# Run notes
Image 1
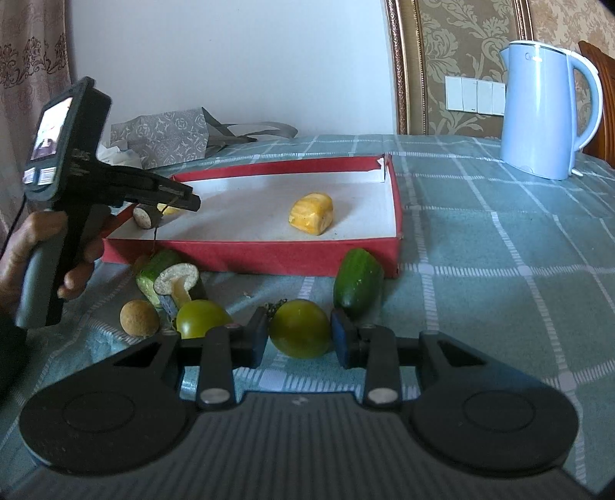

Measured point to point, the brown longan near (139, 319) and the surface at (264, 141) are 57 cm apart.
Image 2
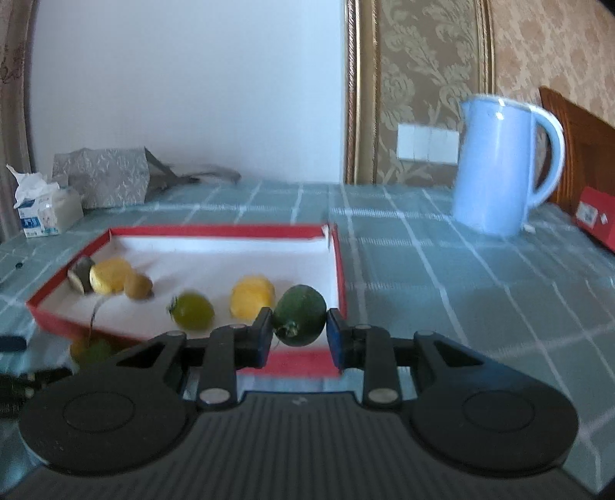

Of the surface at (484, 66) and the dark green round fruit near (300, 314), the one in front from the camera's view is the dark green round fruit near (300, 314).
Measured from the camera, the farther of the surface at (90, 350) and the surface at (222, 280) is the surface at (222, 280).
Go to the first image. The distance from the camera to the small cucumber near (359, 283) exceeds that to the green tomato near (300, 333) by 4 cm.
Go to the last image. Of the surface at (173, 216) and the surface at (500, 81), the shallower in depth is the surface at (173, 216).
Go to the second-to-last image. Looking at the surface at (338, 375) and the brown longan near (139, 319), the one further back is the brown longan near (139, 319).
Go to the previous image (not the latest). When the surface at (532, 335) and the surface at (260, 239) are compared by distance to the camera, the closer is the surface at (532, 335).
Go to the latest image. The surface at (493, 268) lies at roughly 32 cm from the camera.
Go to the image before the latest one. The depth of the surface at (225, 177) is 40 cm.
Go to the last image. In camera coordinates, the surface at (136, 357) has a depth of 7 cm.
